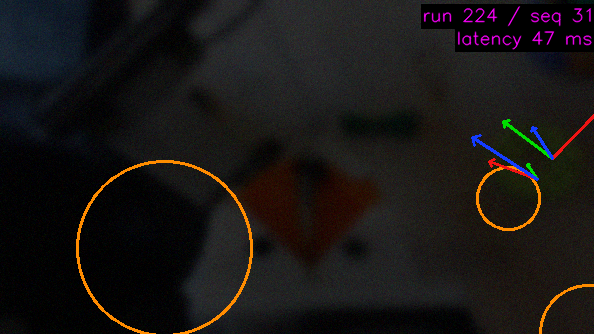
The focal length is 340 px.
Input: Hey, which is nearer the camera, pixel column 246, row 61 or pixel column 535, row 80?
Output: pixel column 535, row 80
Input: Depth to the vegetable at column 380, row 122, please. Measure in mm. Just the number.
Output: 427
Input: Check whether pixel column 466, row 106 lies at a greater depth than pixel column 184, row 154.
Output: Yes
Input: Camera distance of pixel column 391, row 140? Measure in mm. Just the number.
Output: 442
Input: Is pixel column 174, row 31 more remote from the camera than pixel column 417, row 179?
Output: No
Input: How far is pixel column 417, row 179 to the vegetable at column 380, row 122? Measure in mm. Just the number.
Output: 86
